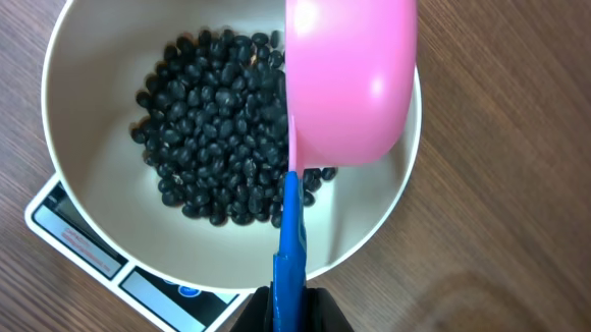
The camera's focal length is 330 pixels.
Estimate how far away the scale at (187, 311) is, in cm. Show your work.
True size ≈ 15.3 cm
Edges: (30, 203), (221, 324)
Size in pixels = √((221 − 30)² + (324 − 203)²) = 226 px
Depth = focal length × true size ÷ size in pixels = 330 × 15.3 ÷ 226 = 22.3 cm
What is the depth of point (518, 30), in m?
0.27
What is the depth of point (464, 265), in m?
0.28
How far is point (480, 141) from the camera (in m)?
0.28
